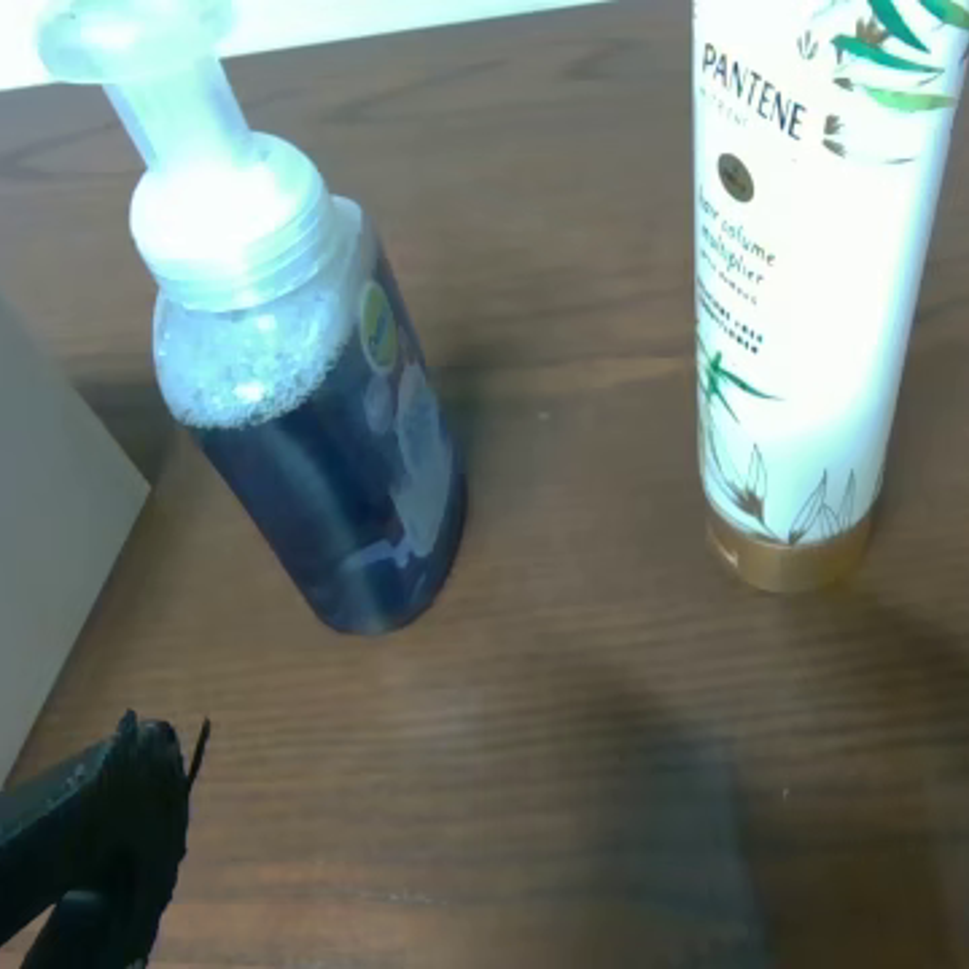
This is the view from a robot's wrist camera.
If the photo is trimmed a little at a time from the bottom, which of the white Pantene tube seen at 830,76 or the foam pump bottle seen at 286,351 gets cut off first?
The foam pump bottle.
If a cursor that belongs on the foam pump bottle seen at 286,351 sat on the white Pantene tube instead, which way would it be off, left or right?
Right.
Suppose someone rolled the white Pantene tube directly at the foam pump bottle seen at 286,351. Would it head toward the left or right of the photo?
Left.
